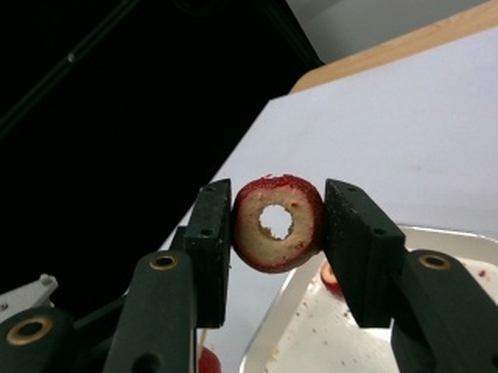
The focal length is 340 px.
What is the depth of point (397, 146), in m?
0.309
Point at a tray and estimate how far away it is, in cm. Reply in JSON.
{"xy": [310, 338], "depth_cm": 23.8}
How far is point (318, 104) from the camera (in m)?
0.490
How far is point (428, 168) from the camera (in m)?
0.265
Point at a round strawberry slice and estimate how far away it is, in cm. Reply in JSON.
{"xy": [273, 254], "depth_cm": 8.2}
